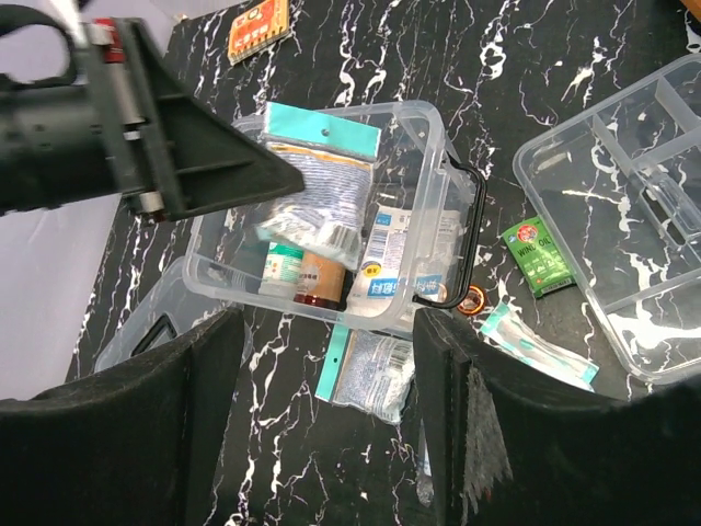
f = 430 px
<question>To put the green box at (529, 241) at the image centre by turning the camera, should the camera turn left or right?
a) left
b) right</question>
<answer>b</answer>
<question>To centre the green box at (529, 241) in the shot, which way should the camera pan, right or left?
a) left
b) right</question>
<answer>b</answer>
